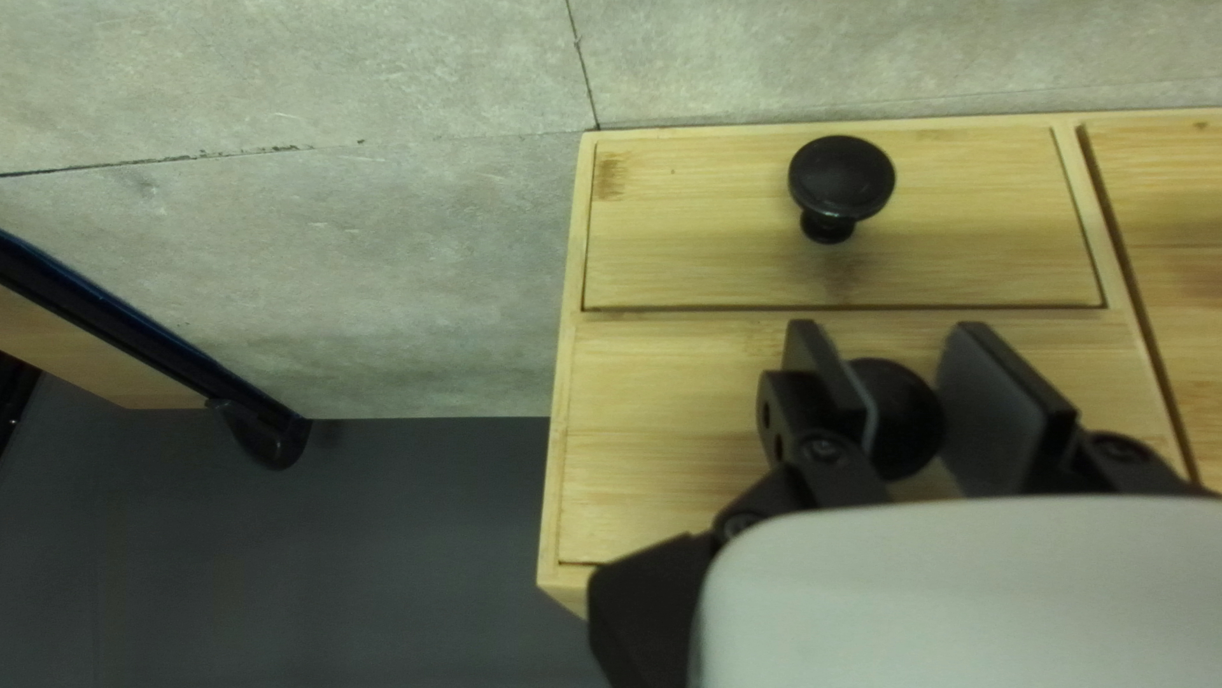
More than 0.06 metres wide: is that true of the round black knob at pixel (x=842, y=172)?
No

